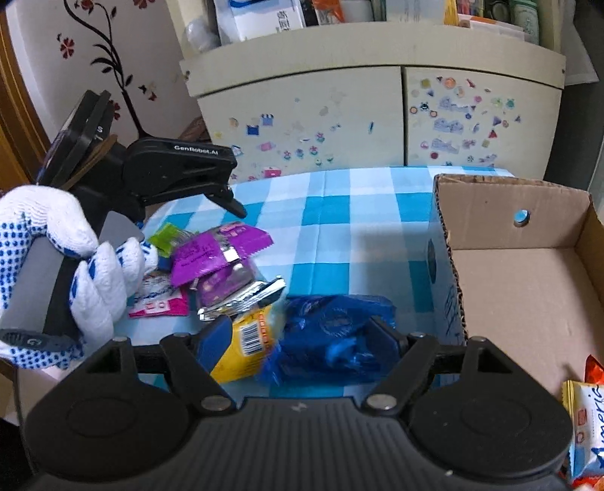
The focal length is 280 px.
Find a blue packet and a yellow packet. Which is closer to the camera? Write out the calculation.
Blue packet: pixel (332, 332), depth: about 15.8 cm
Yellow packet: pixel (245, 347), depth: about 19.1 cm
Depths: 15.8 < 19.1
Closer: blue packet
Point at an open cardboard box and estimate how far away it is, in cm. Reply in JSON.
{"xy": [528, 272], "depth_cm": 19.0}
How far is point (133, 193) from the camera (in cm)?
16.5
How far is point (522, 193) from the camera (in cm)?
17.8
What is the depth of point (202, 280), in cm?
22.6
